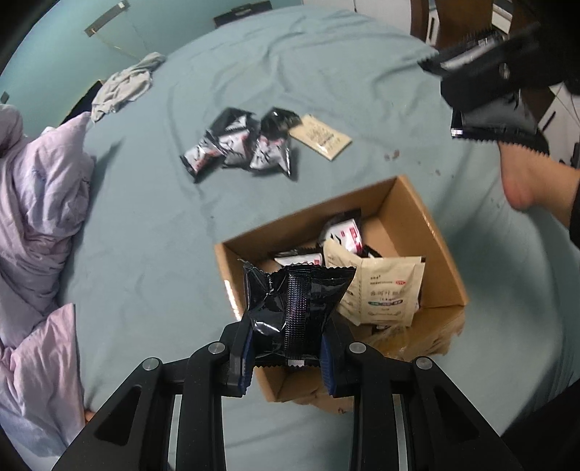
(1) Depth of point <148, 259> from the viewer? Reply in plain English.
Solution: It's roughly 26.8 centimetres from the lens.
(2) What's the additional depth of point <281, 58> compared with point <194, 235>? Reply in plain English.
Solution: Around 9.3 centimetres, I think.
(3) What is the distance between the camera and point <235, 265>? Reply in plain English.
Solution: Approximately 17.7 centimetres.
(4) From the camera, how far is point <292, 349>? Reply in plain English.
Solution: Point <292, 349> sits about 8.6 centimetres away.
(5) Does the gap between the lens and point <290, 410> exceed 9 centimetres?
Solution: Yes.
